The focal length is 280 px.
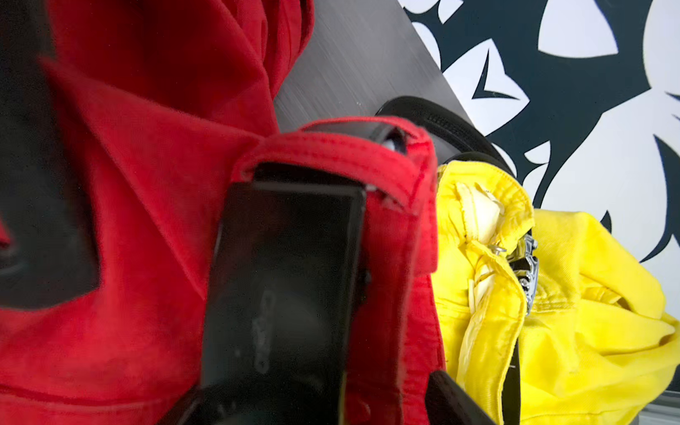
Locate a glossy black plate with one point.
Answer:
(287, 282)

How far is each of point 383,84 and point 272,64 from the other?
169 mm

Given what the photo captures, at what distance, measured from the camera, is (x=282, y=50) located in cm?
25.3

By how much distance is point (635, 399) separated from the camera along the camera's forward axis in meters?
0.279

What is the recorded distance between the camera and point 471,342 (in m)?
0.256

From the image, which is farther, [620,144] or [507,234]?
[620,144]

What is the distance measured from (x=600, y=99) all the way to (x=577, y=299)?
266mm

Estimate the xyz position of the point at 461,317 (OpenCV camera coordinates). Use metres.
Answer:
(0.123, 0.100, 0.285)

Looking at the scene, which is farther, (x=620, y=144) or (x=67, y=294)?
(x=620, y=144)

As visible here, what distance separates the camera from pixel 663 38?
335mm

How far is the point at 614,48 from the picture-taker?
36.0 centimetres

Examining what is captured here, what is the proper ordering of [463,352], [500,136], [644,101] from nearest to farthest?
[463,352] < [644,101] < [500,136]

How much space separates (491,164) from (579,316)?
17.6 centimetres

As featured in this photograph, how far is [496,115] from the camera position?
0.468m

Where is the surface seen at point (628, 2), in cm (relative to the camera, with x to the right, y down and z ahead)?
(32.7, -22.1, 33.9)

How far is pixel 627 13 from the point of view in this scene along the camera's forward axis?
0.343m

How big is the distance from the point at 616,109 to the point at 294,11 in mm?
419

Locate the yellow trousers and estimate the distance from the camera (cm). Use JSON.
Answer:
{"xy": [585, 317], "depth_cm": 29.2}

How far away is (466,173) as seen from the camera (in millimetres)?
321
